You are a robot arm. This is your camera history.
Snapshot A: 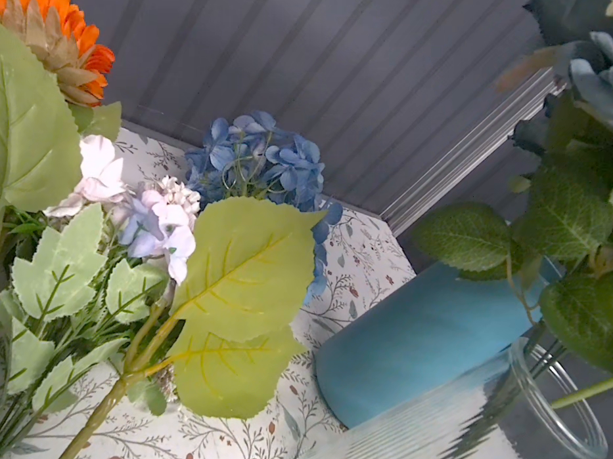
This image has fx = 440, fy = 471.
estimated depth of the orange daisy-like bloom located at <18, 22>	25.1 centimetres
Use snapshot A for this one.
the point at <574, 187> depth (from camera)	20.2 centimetres
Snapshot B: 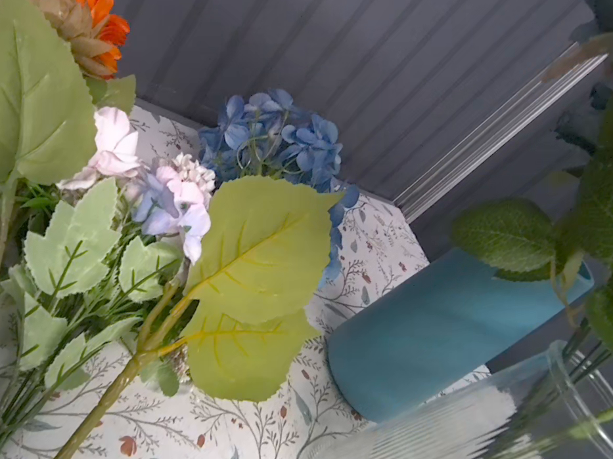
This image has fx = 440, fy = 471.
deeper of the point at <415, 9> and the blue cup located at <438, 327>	The point at <415, 9>
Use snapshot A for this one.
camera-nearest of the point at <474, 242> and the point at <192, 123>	The point at <474, 242>
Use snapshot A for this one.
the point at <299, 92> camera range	59.6 centimetres
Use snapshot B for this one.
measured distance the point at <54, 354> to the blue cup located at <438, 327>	27.7 centimetres
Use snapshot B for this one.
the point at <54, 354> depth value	22.3 centimetres
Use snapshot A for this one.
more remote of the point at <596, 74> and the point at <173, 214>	The point at <173, 214>
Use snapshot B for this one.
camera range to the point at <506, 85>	74.1 centimetres
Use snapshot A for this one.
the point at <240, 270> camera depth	31.9 centimetres
